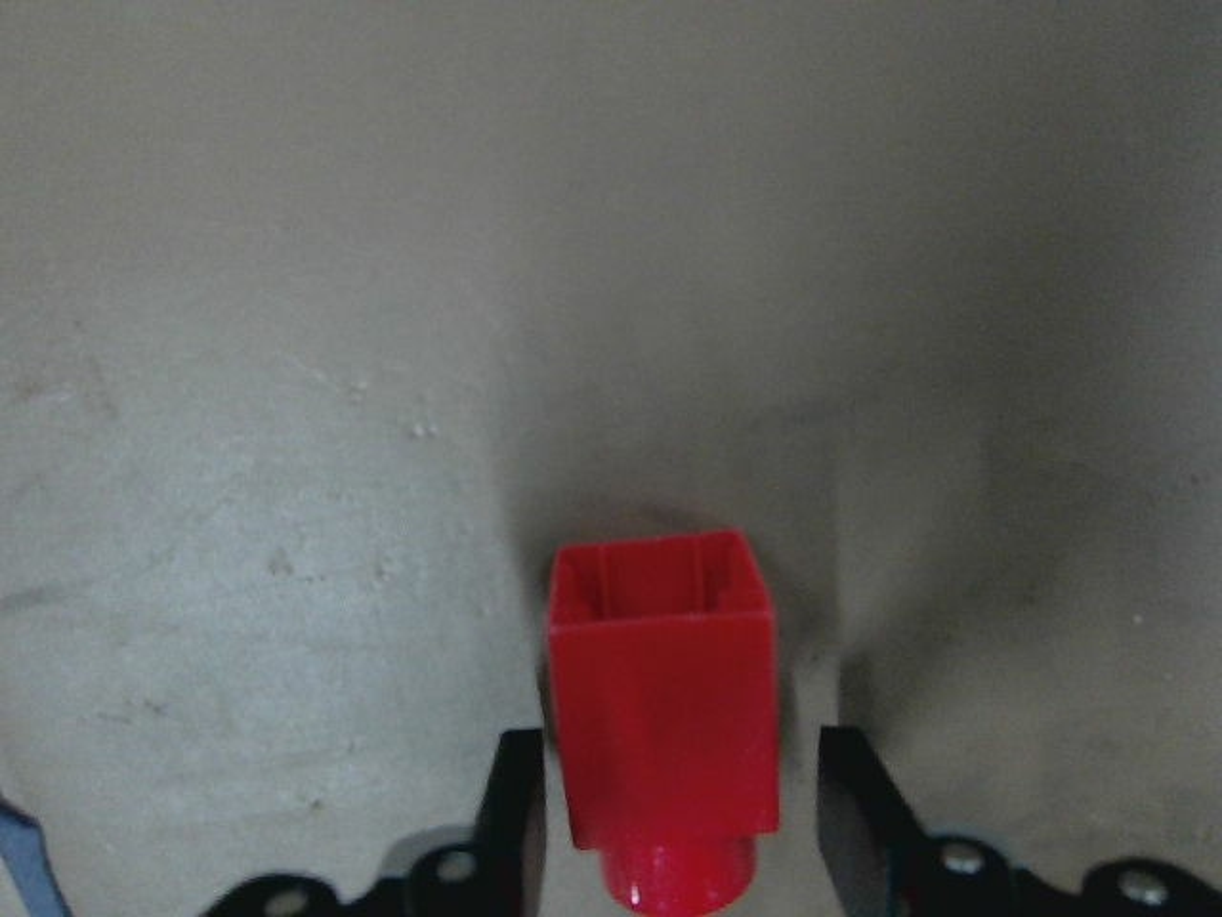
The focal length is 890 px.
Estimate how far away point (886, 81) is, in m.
0.129
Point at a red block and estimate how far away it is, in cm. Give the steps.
Position in the image: (663, 621)
Edge pixels: (557, 731), (776, 720)
Size in the image = √((776 - 557)² + (731 - 720)²) = 219 px
Real size ≈ 3.1 cm
Distance from the camera = focal length × real size / size in the image = 890 × 3.1 / 219 = 12.6 cm
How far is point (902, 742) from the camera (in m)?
0.161
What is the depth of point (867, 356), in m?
0.141
